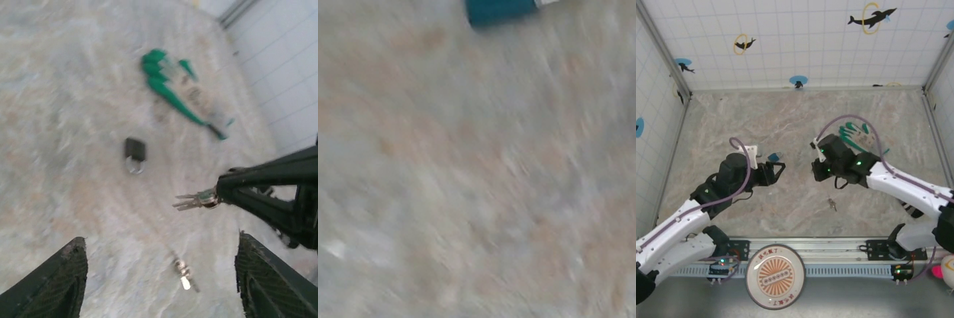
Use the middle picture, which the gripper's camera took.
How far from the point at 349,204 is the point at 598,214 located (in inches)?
5.06

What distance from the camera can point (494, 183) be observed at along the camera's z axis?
273 mm

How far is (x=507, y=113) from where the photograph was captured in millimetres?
281

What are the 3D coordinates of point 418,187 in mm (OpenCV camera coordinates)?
(-27, 15, 288)

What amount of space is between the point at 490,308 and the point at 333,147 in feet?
0.404

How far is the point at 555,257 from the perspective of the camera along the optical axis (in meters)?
0.250

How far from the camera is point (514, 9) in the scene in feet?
0.934

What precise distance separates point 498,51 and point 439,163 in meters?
0.064

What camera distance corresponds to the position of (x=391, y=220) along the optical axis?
0.289m

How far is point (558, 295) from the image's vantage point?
0.803 feet

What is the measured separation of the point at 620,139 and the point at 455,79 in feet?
0.305

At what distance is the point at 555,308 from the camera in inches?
9.59

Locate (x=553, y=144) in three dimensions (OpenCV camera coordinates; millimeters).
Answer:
(36, -7, 267)

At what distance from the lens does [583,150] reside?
10.25 inches

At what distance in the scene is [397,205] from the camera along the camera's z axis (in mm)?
290

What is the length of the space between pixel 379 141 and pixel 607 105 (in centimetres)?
11.9

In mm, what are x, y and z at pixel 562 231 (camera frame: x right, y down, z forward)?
(38, 33, 253)

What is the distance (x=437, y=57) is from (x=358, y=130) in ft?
0.184
